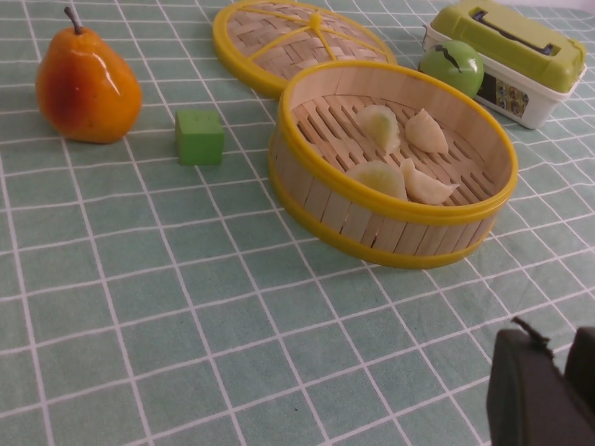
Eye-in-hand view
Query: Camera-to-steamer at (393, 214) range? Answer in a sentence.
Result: The steamer at (393, 214) has a depth from the camera of 42 centimetres.
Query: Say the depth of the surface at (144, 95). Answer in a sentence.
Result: The camera sees the surface at (144, 95) at a depth of 56 centimetres.
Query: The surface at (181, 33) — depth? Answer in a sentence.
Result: The range from the camera to the surface at (181, 33) is 68 centimetres.
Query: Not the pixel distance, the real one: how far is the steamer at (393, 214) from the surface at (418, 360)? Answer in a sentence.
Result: distance from the steamer at (393, 214) to the surface at (418, 360) is roughly 11 centimetres
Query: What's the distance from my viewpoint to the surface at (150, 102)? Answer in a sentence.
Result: The range from the camera to the surface at (150, 102) is 55 centimetres.
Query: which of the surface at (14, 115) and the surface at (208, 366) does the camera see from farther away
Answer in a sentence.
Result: Checking the surface at (14, 115) against the surface at (208, 366), the farther from the camera turns out to be the surface at (14, 115).
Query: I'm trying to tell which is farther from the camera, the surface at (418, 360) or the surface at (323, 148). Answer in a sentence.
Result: Of the surface at (418, 360) and the surface at (323, 148), the more distant from the viewpoint is the surface at (323, 148).
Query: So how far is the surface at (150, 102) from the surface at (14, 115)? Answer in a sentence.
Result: A straight line from the surface at (150, 102) to the surface at (14, 115) would be 12 centimetres long.
